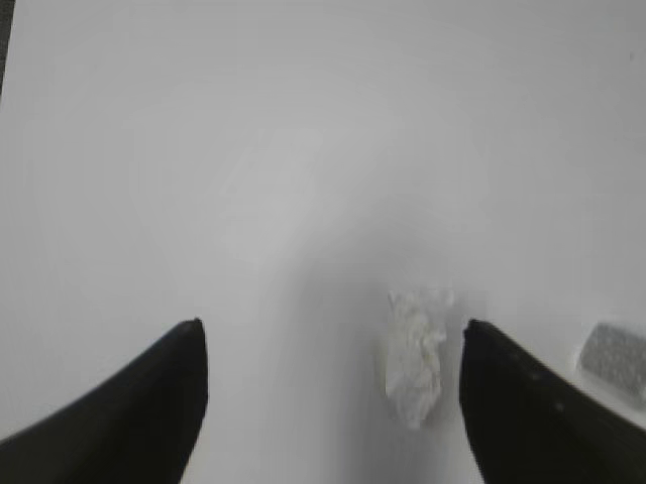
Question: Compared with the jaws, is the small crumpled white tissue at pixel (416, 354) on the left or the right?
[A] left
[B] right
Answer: B

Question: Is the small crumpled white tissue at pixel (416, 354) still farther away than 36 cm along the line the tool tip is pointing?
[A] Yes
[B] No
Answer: B

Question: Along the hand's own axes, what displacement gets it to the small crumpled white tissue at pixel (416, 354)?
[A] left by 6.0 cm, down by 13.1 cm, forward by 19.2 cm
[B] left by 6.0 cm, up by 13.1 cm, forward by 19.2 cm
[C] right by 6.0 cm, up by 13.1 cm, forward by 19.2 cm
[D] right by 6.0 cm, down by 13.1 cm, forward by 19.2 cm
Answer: D

